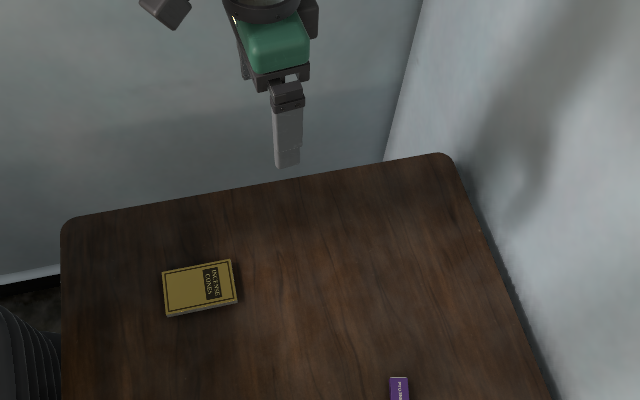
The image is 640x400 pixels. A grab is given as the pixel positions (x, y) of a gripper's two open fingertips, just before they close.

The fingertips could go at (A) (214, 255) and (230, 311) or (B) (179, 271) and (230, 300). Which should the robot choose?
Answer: A

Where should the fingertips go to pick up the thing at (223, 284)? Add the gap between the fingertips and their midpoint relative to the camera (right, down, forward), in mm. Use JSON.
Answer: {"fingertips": [[196, 260], [204, 317]], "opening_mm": 85, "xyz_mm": [-165, 122, 753]}

